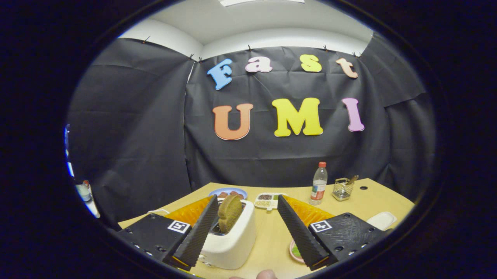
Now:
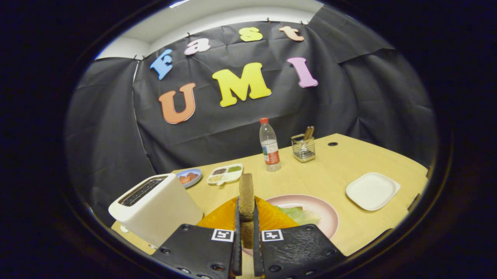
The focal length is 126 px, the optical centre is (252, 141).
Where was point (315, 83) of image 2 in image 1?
[362, 128]
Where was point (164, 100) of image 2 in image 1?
[218, 113]
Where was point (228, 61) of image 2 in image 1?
[289, 89]
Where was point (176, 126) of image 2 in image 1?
[225, 142]
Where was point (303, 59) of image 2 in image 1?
[355, 101]
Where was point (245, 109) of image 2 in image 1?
[296, 142]
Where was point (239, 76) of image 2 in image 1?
[297, 109]
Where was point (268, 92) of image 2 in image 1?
[320, 131]
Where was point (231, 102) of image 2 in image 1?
[285, 134]
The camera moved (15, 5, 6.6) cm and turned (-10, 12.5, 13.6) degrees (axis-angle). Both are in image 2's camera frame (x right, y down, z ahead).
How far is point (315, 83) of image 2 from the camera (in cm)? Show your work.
Match in image 1: (362, 128)
Lens distortion: too large to triangulate
Depth by eye: about 73.4 cm
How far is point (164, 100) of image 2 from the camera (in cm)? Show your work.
Match in image 1: (218, 113)
Lens distortion: too large to triangulate
Depth by eye: about 72.8 cm
